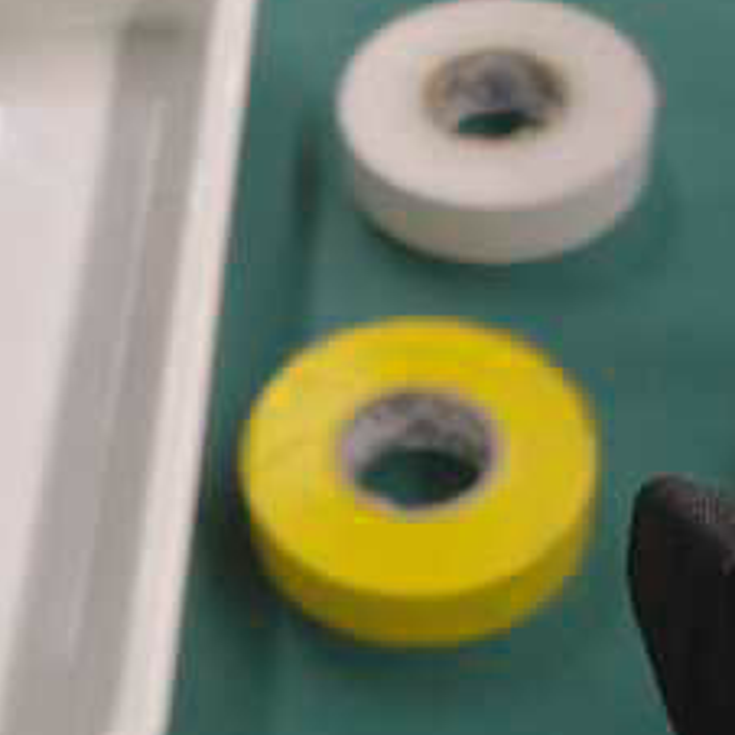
width (the yellow roll at (450, 570)) - 7.3 centimeters
the yellow roll at (450, 570) depth value - 41.5 centimeters
